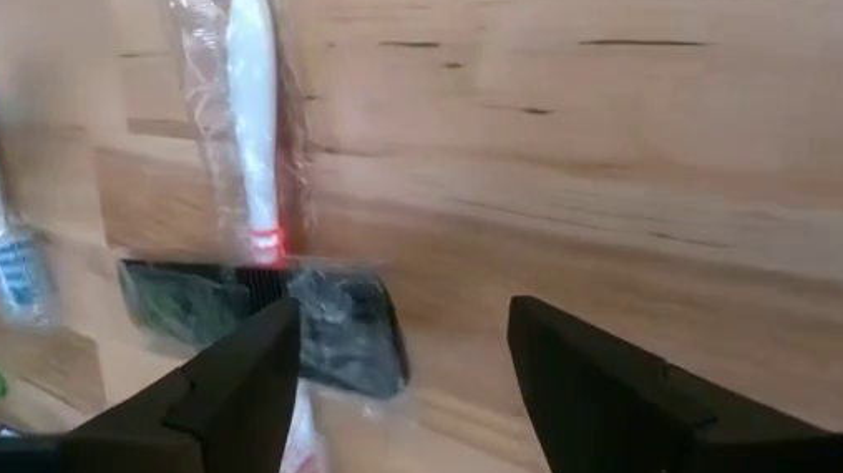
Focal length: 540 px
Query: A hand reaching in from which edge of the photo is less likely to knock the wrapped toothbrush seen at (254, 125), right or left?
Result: right
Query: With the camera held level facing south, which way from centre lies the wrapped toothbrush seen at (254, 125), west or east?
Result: east
